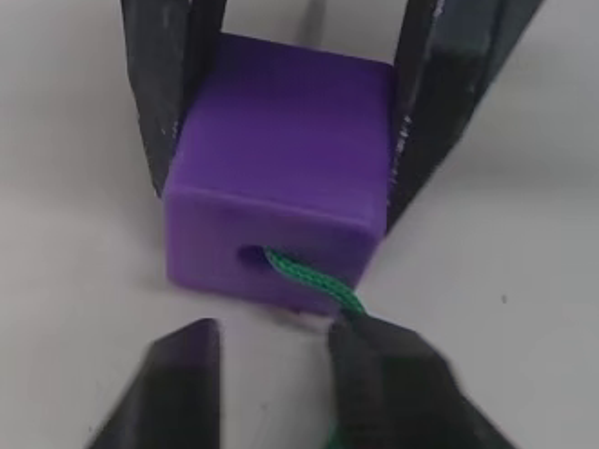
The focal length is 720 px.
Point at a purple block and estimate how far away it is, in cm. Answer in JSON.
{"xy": [282, 151], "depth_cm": 9.6}
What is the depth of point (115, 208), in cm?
12.3
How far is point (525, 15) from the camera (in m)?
0.089
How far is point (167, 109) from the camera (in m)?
0.101
